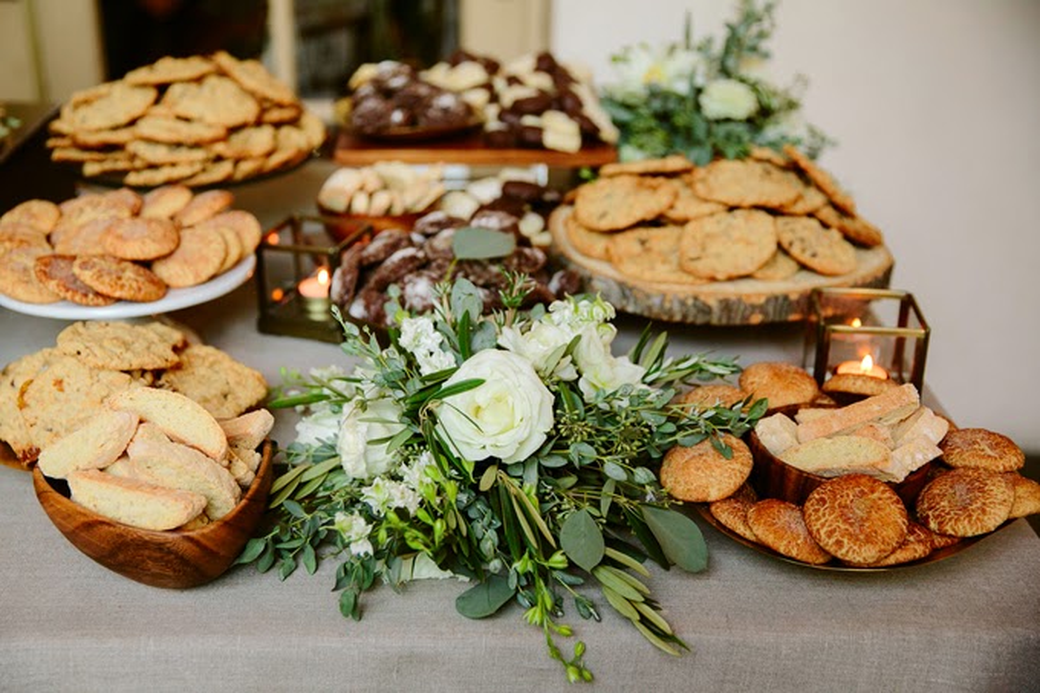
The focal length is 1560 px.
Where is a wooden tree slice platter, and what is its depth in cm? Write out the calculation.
Position in the image: (711, 294)
Opposite edges: (555, 260), (886, 285)
Size in pixels = sqrt((886 - 555)^2 + (285 - 260)^2) = 332 px
Real size: about 29.8 cm
Distance from the camera = focal length * real size / size in pixels = 1560 * 29.8 / 332 = 140.0 cm
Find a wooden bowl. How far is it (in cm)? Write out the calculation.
Position in the image: (155, 545)
Opposite edges: (51, 520), (250, 536)
Size in pixels = sqrt((250 - 51)^2 + (536 - 520)^2) = 200 px
Real size: about 13.6 cm
Distance from the camera = focal length * real size / size in pixels = 1560 * 13.6 / 200 = 106.1 cm
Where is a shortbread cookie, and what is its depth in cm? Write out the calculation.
Position in the image: (135, 501)
Opposite edges: (69, 487), (199, 513)
Size in pixels = sqrt((199 - 69)^2 + (513 - 487)^2) = 133 px
Real size: about 8.9 cm
Distance from the camera = focal length * real size / size in pixels = 1560 * 8.9 / 133 = 104.4 cm
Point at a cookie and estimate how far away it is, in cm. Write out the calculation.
Position in the image: (121, 346)
Opposite edges: (57, 340), (179, 348)
Size in pixels = sqrt((179 - 57)^2 + (348 - 340)^2) = 122 px
Real size: about 9.5 cm
Distance from the camera = focal length * real size / size in pixels = 1560 * 9.5 / 122 = 121.5 cm
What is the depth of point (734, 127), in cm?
181.3
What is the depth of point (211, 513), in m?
1.081
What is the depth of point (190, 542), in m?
1.054
